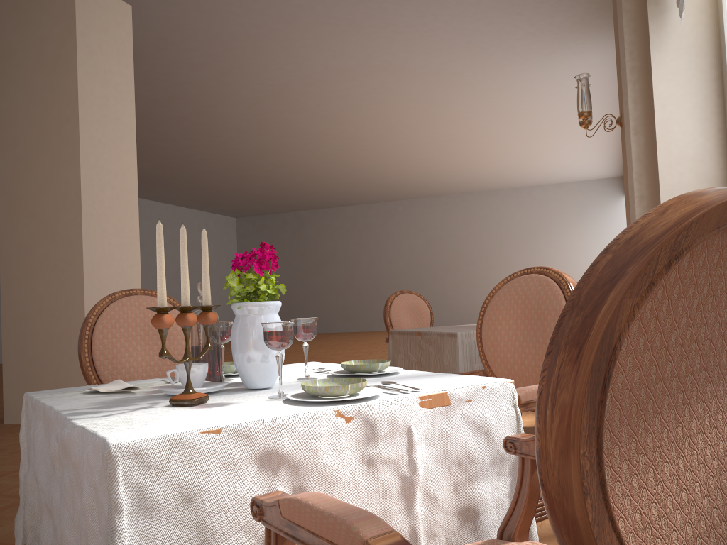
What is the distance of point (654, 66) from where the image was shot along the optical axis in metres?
3.57

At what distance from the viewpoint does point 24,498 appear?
1.39 m

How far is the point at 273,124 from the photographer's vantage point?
10788 mm

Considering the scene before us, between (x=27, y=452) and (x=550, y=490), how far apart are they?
1.28m

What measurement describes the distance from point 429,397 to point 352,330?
18.8 m

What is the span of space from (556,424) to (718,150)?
11.6ft

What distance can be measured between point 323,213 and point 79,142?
15387 millimetres

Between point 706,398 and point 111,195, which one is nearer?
point 706,398

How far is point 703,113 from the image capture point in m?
3.48

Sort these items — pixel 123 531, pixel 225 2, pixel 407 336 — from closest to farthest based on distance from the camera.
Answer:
pixel 123 531 → pixel 407 336 → pixel 225 2

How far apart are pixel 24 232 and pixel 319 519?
17.4 ft

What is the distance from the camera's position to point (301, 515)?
2.30 ft

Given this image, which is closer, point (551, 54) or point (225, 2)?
point (225, 2)

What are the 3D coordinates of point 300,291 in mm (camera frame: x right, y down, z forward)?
(-2048, 363, 20520)

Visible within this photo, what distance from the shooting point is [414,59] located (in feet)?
27.0

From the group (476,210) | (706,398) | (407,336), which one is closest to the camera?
(706,398)

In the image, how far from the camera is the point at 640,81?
3761 mm

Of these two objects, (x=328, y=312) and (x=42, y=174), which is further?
(x=328, y=312)

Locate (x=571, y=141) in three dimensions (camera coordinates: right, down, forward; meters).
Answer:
(4.30, -2.86, 12.99)

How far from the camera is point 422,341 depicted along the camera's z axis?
11.6 feet

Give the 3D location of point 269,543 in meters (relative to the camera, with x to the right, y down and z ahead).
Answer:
(-0.12, 0.33, 0.78)

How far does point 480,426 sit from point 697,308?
66 cm

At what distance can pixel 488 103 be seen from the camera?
33.4 feet
